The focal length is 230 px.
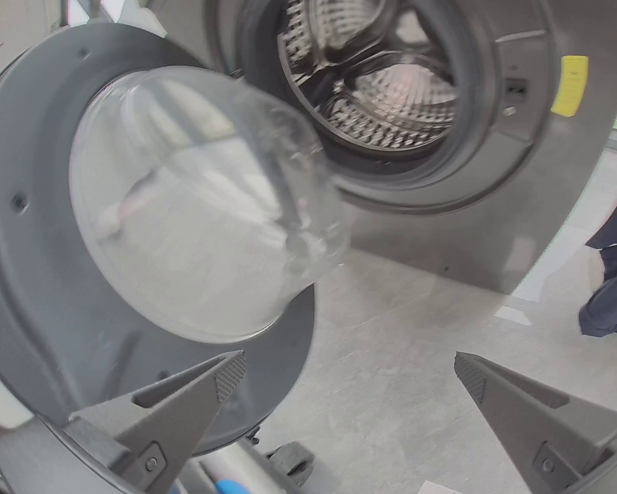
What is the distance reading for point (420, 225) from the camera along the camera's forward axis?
1.227ft

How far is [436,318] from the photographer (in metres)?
0.470

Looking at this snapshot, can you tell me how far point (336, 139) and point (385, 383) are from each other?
0.539m

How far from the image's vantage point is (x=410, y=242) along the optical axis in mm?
446

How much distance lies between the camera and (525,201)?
0.192m

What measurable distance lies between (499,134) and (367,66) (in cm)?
42.9

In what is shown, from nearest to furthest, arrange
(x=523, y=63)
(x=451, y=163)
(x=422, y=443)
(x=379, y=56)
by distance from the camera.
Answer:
(x=523, y=63)
(x=451, y=163)
(x=422, y=443)
(x=379, y=56)

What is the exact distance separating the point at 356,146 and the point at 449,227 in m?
0.225

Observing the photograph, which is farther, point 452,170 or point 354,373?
point 354,373

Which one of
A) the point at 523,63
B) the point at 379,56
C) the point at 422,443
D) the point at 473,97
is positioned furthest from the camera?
the point at 379,56

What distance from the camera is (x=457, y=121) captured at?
0.183m

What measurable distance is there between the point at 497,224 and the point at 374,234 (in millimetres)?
288

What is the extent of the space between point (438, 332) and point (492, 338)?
0.411 ft

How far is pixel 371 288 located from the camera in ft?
1.945

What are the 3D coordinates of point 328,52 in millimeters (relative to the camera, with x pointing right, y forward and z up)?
(34, 459, 493)

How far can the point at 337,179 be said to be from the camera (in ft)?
1.366

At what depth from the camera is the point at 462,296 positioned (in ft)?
1.511

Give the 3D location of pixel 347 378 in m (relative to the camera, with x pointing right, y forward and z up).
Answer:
(0.088, 0.503, -0.323)

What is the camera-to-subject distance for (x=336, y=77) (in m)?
0.513

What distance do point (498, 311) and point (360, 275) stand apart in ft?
1.218

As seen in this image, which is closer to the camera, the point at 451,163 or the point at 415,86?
the point at 451,163

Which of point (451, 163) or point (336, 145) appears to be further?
point (336, 145)

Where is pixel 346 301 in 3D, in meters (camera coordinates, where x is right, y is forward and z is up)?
(0.104, 0.610, -0.150)
